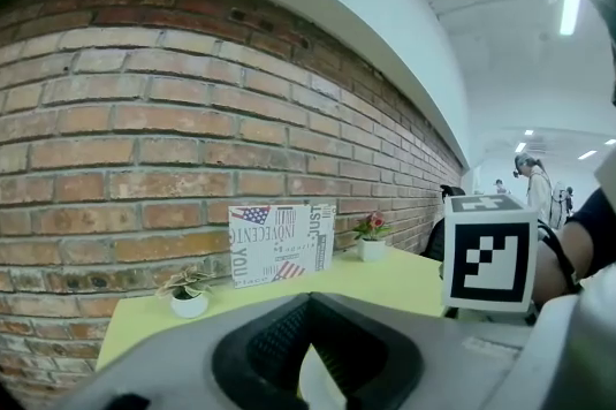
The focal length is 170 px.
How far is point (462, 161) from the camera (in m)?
1.759
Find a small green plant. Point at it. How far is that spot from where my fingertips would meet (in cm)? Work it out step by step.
Where the fingertips would meet: at (316, 290), depth ≈ 11.0 cm
Small green plant: at (372, 228), depth ≈ 48.0 cm
Forward = object depth - fingertip depth = 48.0 - 11.0 = 37.0 cm
Right of the fingertips ≈ 18.7 cm
Down from the fingertips ≈ 0.0 cm
Distance = sqrt(forward^2 + right^2 + down^2) = sqrt(37.0^2 + 18.7^2 + 0.0^2) = 41.5 cm
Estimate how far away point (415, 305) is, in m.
0.284
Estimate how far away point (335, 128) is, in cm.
48.4
